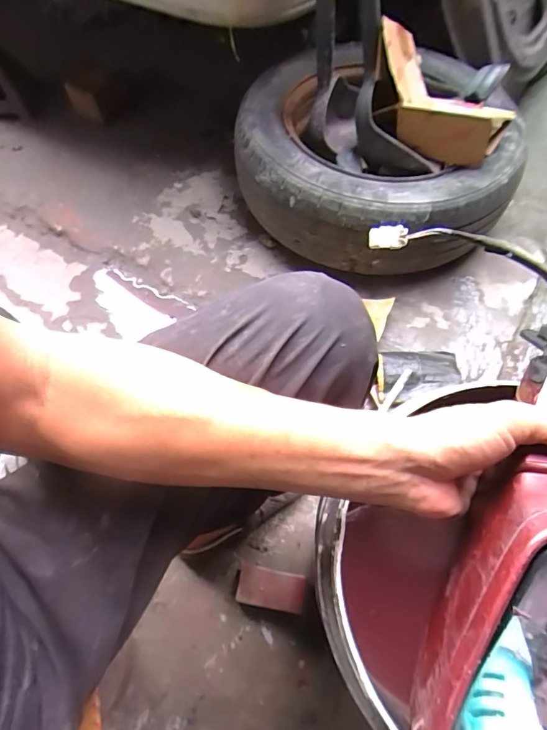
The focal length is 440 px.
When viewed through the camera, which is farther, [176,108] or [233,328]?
[176,108]

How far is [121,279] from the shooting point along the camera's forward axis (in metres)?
0.920

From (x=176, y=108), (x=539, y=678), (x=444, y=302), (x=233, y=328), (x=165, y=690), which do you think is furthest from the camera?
(x=176, y=108)

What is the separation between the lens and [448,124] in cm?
81.9

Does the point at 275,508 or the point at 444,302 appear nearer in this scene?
the point at 275,508

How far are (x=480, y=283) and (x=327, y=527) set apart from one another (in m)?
0.717

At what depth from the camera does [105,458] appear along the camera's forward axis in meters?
0.275

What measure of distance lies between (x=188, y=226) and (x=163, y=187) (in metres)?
0.141

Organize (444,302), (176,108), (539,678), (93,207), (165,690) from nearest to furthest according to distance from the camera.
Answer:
(539,678) → (165,690) → (444,302) → (93,207) → (176,108)

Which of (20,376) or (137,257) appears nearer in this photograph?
(20,376)

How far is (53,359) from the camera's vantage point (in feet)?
0.887

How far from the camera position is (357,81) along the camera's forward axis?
3.353 feet

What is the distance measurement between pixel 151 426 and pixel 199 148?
1223mm

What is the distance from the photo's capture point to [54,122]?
1.182 metres

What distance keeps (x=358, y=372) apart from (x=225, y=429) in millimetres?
115

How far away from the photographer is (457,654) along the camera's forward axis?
0.778 ft

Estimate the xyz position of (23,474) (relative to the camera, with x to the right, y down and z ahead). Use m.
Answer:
(-0.196, 0.086, 0.342)

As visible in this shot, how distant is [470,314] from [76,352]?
776mm

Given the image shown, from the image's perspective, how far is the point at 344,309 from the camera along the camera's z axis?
32.4cm

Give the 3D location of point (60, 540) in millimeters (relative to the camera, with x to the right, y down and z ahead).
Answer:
(-164, 135, 335)

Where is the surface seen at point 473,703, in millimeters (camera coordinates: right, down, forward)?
(133, 225, 290)

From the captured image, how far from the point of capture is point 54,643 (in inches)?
12.96

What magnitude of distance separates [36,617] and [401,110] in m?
0.901
